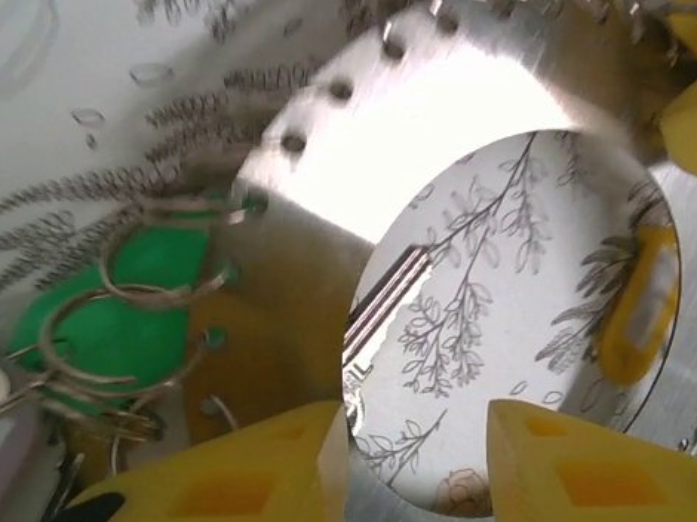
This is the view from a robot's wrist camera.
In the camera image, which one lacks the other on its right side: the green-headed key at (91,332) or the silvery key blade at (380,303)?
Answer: The silvery key blade
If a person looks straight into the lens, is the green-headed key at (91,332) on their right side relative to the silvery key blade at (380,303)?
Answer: Yes
